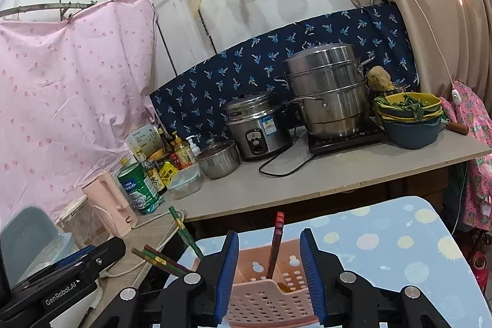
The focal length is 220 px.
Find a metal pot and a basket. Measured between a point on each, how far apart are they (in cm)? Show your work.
Metal pot: pixel (217, 161), depth ≈ 87.7 cm
Basket: pixel (258, 304), depth ≈ 27.8 cm
Difference across the image ≈ 32.6 cm
Depth difference = 87.7 − 27.8 = 59.9 cm
Total distance = √(difference across the image² + depth difference²) = √(32.6² + 59.9²) = 68.2 cm
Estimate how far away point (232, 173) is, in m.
0.914
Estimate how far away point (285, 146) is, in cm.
92.0
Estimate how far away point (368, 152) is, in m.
0.675
